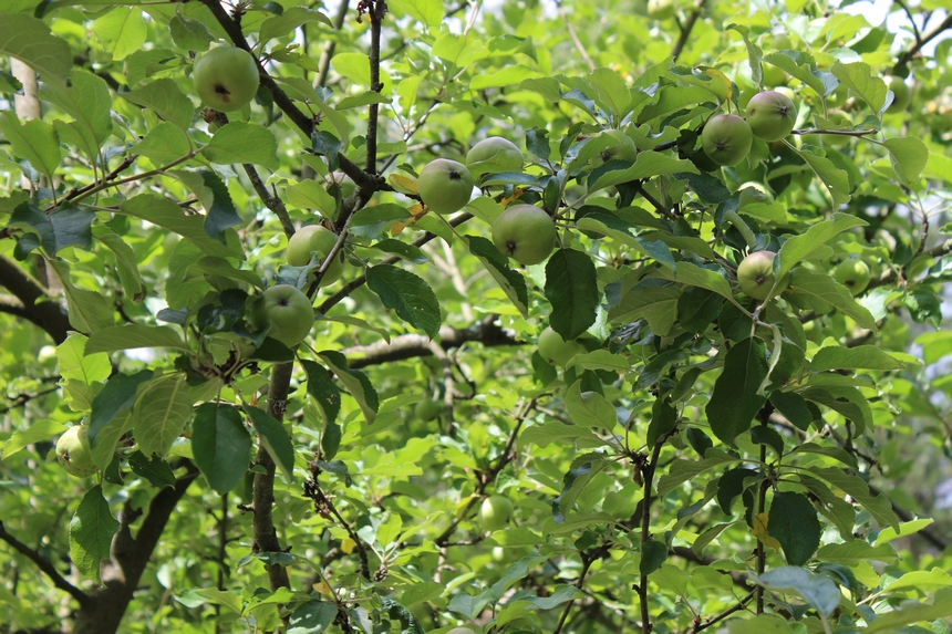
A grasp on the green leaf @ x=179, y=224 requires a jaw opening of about 4 centimetres.
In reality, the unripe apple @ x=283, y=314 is 4 centimetres wide.
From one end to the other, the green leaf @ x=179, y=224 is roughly 10 centimetres.
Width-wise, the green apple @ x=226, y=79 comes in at 5 centimetres.
